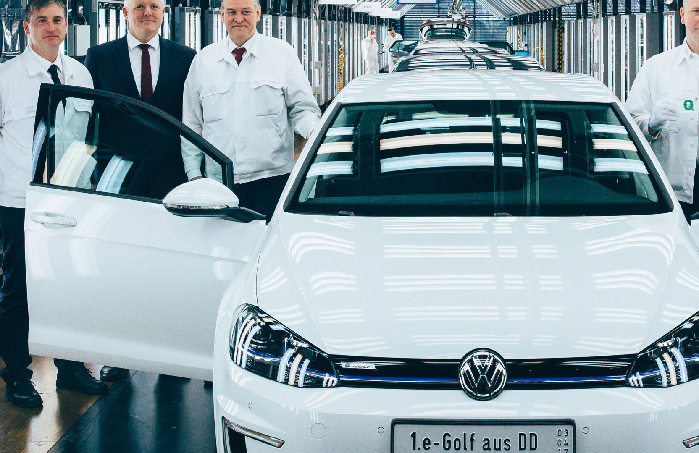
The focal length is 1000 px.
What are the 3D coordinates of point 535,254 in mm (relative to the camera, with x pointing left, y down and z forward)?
(-514, 78, 2748)

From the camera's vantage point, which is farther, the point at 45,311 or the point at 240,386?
the point at 45,311

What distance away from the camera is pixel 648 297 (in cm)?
256

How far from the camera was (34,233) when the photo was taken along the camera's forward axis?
3.61 metres

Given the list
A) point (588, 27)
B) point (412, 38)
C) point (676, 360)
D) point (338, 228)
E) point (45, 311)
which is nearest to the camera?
point (676, 360)

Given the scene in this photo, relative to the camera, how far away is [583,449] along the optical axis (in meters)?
2.39

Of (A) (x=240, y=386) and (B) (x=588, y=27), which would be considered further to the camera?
(B) (x=588, y=27)

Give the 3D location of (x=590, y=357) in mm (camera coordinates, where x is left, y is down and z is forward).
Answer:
(-589, 318, 2439)

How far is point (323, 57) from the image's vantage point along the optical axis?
2414 cm

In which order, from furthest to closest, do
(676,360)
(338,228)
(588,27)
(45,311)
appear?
(588,27), (45,311), (338,228), (676,360)

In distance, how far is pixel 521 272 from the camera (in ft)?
8.74

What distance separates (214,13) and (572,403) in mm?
10440

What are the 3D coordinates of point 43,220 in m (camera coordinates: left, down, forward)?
(1.05, -0.03, 3.61)

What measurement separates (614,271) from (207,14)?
32.4 feet

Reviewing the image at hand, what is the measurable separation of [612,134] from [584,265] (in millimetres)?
858

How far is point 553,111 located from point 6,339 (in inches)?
98.4

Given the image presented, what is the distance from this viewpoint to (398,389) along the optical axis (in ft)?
8.10

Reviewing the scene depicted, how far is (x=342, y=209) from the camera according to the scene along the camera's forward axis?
10.4ft

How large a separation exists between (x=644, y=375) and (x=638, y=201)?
82cm

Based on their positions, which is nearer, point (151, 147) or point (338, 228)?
point (338, 228)

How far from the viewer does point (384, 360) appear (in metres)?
2.48

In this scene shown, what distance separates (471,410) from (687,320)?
61 cm

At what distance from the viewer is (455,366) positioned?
8.05ft
